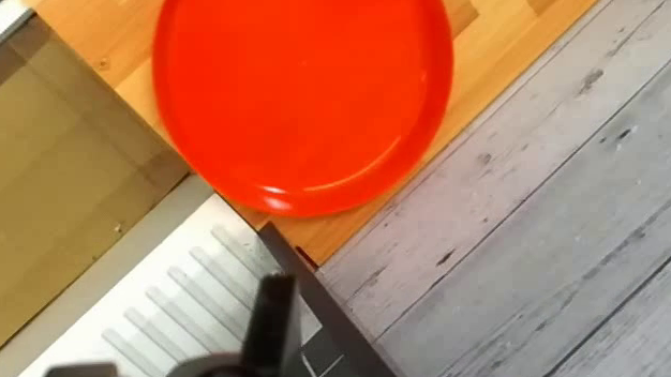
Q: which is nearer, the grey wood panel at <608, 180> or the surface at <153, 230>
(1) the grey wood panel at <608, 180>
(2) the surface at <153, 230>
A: 1
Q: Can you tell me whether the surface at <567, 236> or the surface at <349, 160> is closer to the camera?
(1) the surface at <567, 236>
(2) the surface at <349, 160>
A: 1
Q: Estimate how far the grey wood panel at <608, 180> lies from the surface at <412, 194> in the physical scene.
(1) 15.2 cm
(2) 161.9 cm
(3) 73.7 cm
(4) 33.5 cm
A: 1
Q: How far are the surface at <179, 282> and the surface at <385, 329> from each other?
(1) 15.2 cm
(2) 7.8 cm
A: 1
